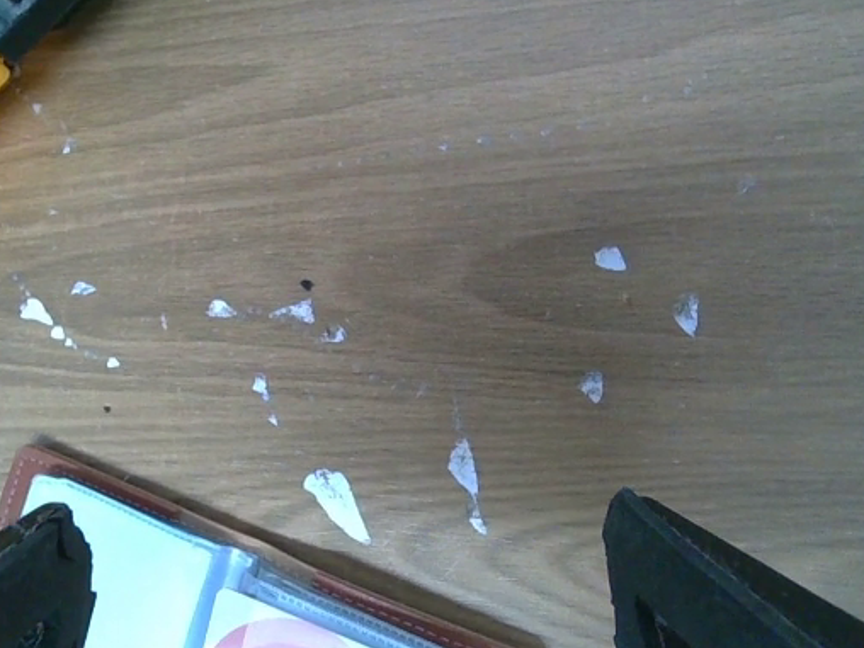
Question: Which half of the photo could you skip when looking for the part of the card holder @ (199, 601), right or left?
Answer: Right

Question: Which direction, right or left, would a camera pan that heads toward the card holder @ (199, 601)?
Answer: Left

